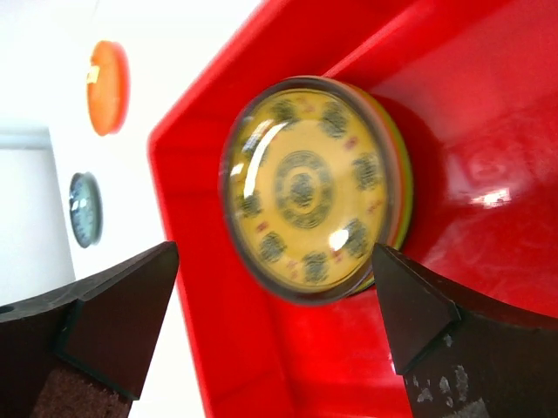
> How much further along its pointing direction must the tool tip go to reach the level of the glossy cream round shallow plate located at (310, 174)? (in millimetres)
73
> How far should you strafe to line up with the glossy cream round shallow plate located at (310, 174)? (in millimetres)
21 right
